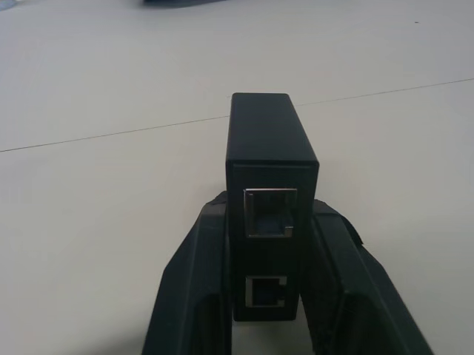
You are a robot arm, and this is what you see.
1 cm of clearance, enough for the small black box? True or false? False.
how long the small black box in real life Roughly 7.5 cm.
